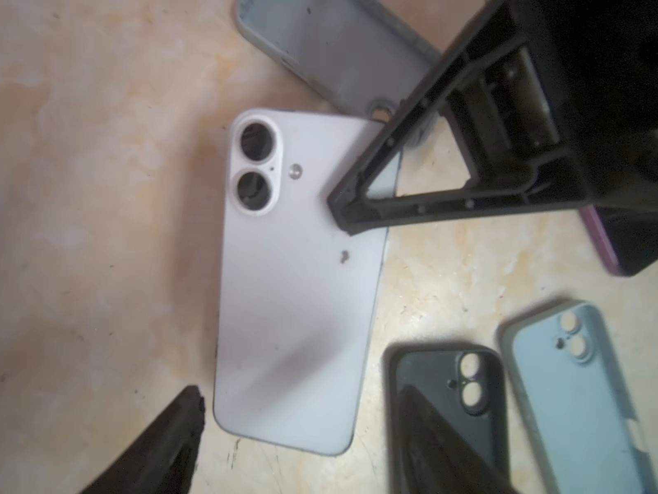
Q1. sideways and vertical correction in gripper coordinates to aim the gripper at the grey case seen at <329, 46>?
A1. right: 2.4 cm and up: 11.6 cm

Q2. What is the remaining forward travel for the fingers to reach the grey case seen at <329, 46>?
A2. 16.9 cm

